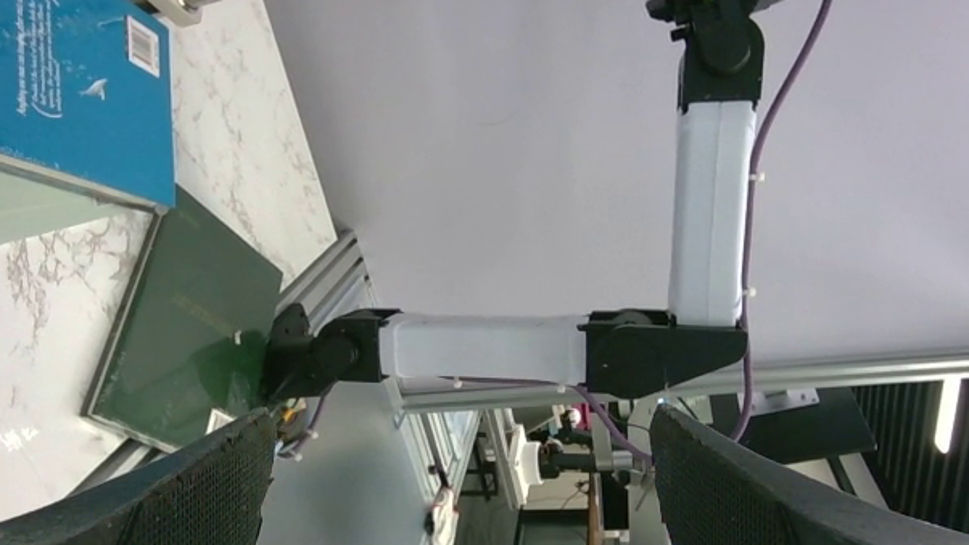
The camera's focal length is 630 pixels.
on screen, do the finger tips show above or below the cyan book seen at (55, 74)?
Below

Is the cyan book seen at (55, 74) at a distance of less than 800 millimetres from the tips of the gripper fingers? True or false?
True

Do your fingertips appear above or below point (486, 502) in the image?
Above

